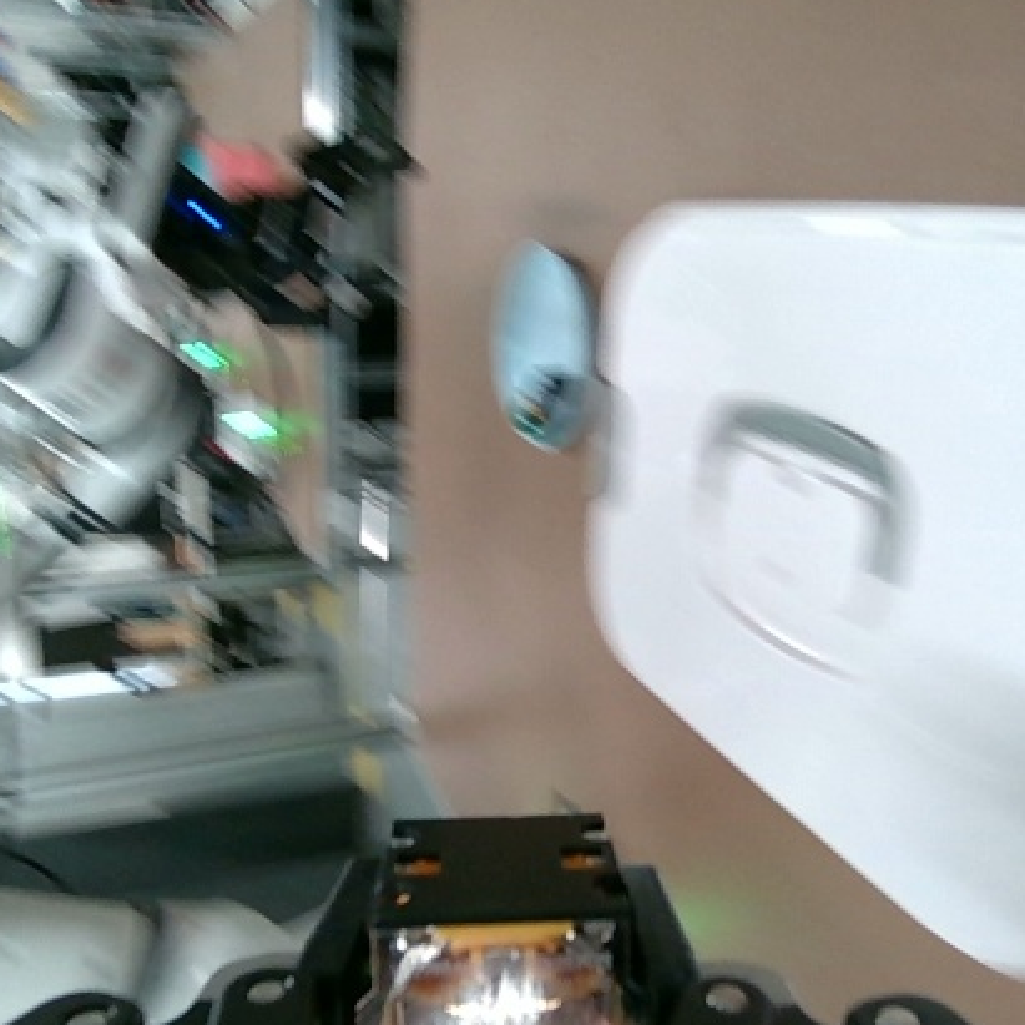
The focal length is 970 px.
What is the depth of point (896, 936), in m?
0.563
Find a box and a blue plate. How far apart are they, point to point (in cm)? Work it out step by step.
Box: pixel (946, 639), depth ~ 30.4 cm
Blue plate: pixel (542, 340), depth ~ 92.0 cm
Difference in the image plane ~ 28.2 cm
Depth difference = 92.0 - 30.4 = 61.6 cm
Total distance = sqrt(difference in the image plane**2 + depth difference**2) = sqrt(28.2**2 + 61.6**2) = 67.7 cm
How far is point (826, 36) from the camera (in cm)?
55.4
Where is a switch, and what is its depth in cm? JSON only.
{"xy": [495, 1001], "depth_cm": 12.3}
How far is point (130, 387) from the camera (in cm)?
57.1
